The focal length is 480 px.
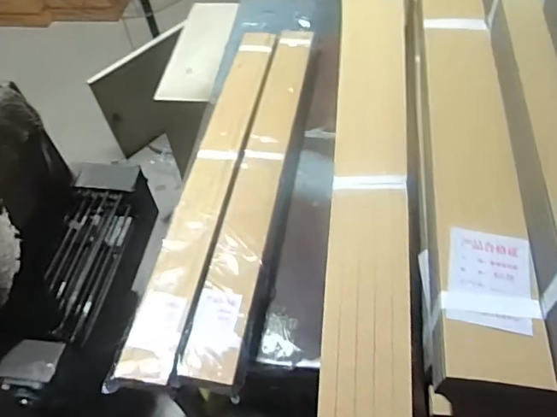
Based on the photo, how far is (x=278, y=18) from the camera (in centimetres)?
151.0

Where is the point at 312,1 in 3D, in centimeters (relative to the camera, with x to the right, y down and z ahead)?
(11.2, -68.6, 159.2)

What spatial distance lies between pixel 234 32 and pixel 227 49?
70 mm

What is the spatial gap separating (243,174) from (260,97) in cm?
28.1

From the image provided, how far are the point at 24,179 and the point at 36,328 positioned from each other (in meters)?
0.32

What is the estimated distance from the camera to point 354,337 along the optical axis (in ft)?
1.71

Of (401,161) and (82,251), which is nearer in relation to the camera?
(401,161)

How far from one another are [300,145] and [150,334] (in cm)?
57.0

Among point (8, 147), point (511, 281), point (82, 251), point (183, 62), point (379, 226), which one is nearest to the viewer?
point (511, 281)

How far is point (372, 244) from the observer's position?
0.57 m

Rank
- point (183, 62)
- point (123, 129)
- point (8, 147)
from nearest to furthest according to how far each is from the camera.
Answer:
point (8, 147) → point (183, 62) → point (123, 129)

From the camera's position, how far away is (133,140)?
1655 millimetres

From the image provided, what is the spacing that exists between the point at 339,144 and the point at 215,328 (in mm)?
405

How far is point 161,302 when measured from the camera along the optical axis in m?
0.87

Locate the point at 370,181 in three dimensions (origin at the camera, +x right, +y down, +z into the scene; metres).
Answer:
(0.116, -0.034, 0.606)

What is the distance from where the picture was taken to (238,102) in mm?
1214

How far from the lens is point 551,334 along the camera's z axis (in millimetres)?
438

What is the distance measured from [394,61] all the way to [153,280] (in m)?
0.58

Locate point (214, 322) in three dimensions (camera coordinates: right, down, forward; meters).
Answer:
(-0.114, 0.202, 0.851)

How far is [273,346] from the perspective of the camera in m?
0.88

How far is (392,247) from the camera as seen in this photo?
556 mm

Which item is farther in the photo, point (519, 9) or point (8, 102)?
point (8, 102)

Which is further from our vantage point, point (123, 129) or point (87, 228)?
point (123, 129)
